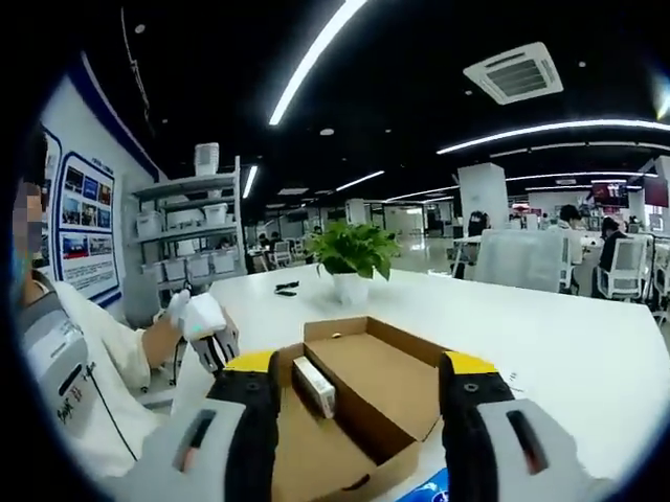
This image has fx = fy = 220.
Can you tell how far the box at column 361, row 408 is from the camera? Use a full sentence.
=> The z-distance from the camera to the box at column 361, row 408 is 0.24 m.
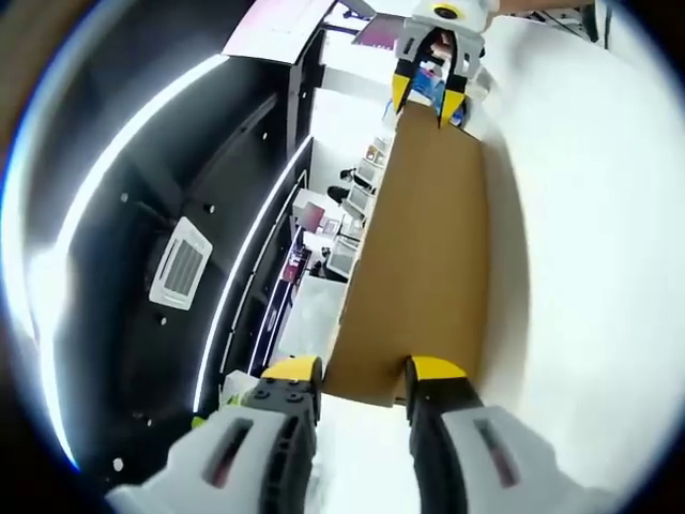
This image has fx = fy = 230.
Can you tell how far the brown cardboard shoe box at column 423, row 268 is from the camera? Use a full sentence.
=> The z-distance from the camera to the brown cardboard shoe box at column 423, row 268 is 0.14 m.
